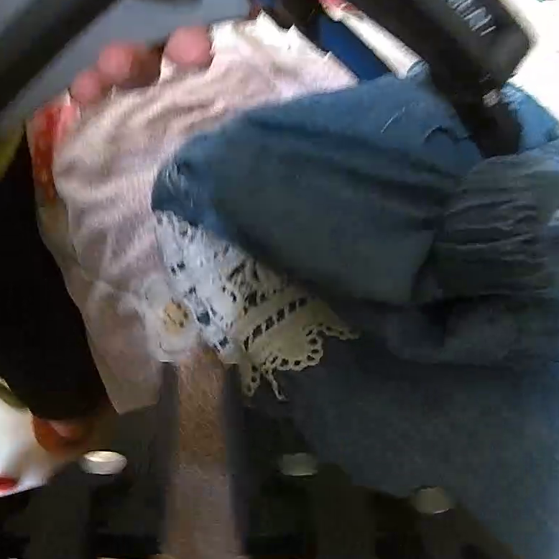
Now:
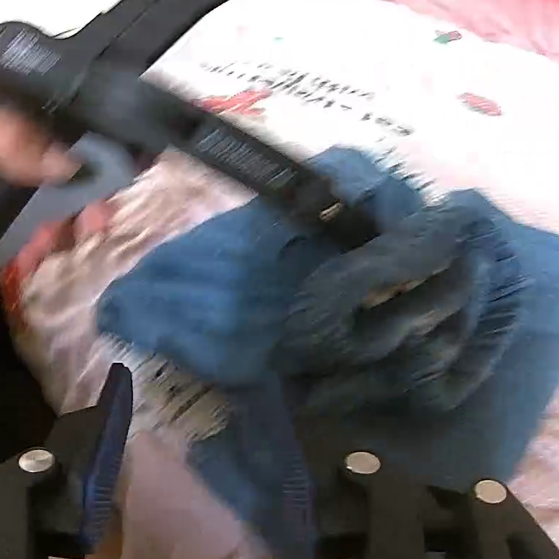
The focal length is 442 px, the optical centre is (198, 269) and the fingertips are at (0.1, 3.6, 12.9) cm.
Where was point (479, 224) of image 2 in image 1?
out of view
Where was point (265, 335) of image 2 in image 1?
[411, 235]
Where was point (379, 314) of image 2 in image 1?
out of view
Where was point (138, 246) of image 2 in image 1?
[212, 117]
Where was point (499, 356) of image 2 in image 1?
out of view
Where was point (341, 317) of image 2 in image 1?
[541, 222]
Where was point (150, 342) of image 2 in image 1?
[227, 230]
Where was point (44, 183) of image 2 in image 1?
out of view
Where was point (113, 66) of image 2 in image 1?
out of view
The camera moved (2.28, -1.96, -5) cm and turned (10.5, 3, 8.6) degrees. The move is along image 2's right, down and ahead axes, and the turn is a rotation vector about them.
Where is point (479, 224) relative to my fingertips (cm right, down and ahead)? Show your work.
Match in image 1: out of view, so can't triangulate
Depth by eye ≈ 14.5 cm
Right of the camera ≈ 10.9 cm
Down from the camera ≈ -1.7 cm
From the fingertips = (right, down, depth) - fingertips = (10.9, -1.7, 14.5) - (0.1, 3.6, 12.9) = (10.8, -5.3, 1.6) cm
Would the fingertips close on that exact spot? no
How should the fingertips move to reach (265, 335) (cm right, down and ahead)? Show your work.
Match in image 1: (411, 235)
Lens distortion: too large to triangulate
Depth by eye ≈ 15.0 cm
Right of the camera = (x - centre x) × depth / focal length = (265 - 198) × 15.0 / 442 = 2.3 cm
Down from the camera = (y - centre y) × depth / focal length = (335 - 269) × 15.0 / 442 = 2.2 cm
From the fingertips = (right, down, depth) - fingertips = (2.3, 2.2, 15.0) - (0.1, 3.6, 12.9) = (2.2, -1.4, 2.1) cm
Would the fingertips close on that exact spot? no
